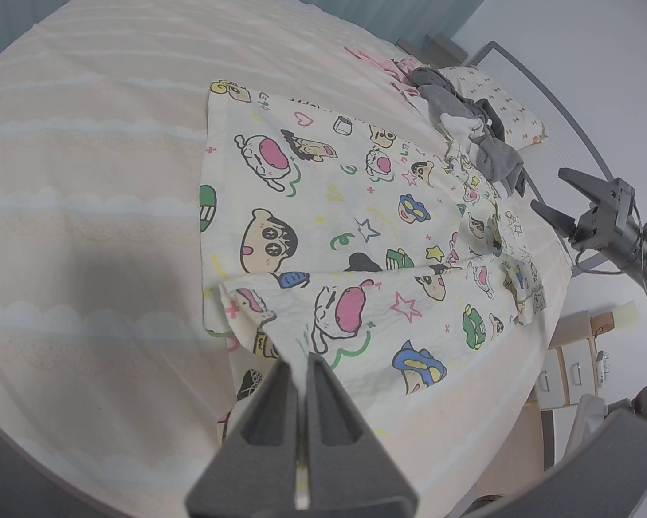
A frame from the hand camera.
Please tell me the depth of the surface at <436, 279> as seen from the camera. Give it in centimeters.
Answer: about 18.7 centimeters
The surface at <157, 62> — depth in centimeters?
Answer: about 16.4 centimeters
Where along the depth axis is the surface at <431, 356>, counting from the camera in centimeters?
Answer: about 14.6 centimeters
